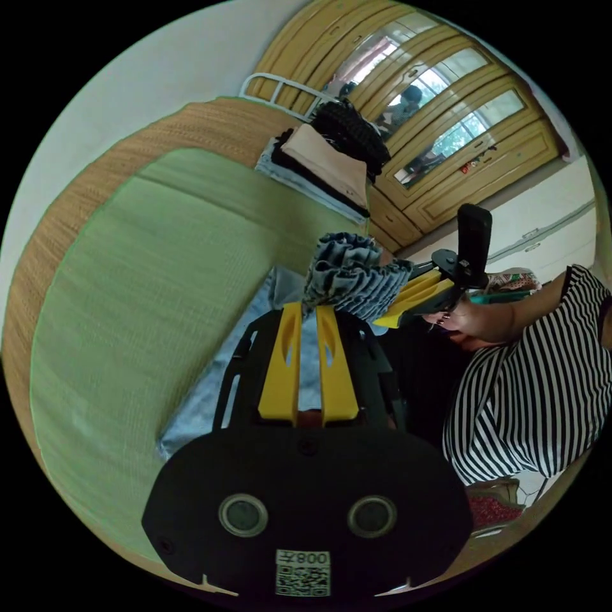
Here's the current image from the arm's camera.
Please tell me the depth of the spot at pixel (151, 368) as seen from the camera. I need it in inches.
9.7
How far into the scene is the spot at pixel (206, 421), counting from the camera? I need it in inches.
10.5
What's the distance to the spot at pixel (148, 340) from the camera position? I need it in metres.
0.257
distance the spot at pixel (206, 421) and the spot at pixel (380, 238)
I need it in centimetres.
204.3
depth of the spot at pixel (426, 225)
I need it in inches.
56.5
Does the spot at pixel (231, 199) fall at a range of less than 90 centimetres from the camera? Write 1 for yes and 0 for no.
1
